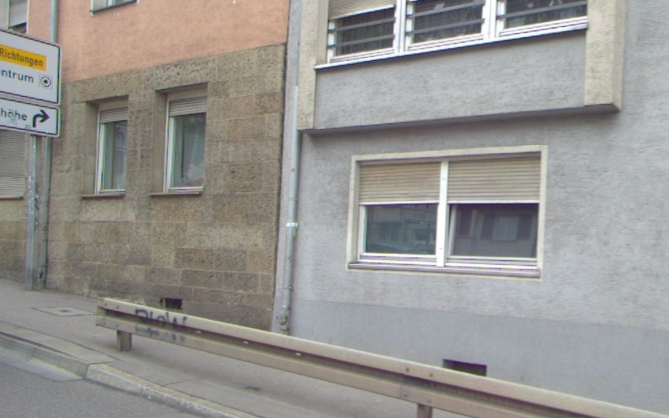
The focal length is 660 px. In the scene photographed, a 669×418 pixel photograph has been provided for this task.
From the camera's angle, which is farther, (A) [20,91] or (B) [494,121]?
(A) [20,91]

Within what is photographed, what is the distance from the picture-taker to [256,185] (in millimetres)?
9245

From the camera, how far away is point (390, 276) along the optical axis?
774 cm

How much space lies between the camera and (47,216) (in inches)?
493

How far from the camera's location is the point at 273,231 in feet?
29.4

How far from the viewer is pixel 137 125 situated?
11075 millimetres

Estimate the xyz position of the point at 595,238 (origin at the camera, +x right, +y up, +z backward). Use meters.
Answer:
(2.55, -0.26, -6.13)

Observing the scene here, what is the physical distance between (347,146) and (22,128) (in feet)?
20.7

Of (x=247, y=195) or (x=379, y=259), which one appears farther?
(x=247, y=195)

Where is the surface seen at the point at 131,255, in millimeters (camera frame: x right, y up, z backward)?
(-3098, -720, -10928)

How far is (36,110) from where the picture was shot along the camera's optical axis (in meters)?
12.1

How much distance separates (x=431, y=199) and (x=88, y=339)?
4.21 m

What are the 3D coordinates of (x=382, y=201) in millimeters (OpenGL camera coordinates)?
(596, 94, -8065)

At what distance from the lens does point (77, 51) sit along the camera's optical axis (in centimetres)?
1240

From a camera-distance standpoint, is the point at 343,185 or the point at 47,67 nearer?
the point at 343,185

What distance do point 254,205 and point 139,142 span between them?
9.07 feet

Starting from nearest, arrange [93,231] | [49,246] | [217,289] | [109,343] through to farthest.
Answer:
[109,343], [217,289], [93,231], [49,246]

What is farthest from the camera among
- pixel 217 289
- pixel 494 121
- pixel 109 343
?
pixel 217 289

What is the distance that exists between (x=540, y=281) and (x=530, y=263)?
29cm

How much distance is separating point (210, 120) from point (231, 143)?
0.54 metres

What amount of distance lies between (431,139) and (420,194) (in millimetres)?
618

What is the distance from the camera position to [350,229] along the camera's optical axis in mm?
8194

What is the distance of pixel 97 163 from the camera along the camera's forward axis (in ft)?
39.9
